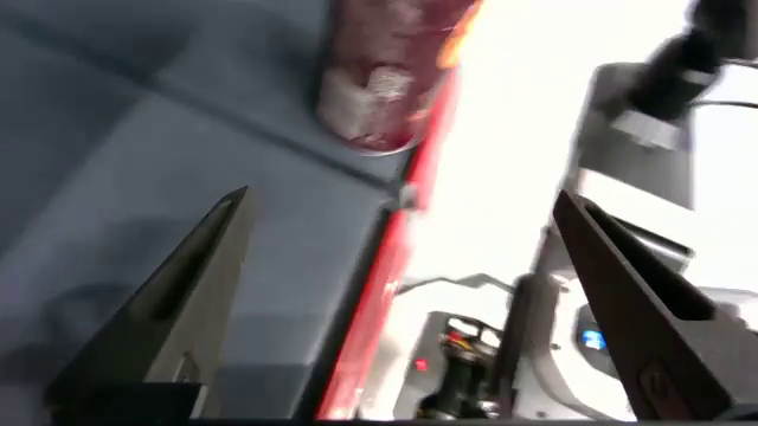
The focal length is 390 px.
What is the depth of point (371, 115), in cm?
18.8
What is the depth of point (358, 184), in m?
0.21
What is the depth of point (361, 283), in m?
0.19
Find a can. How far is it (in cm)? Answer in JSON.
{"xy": [398, 37], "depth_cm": 14.8}
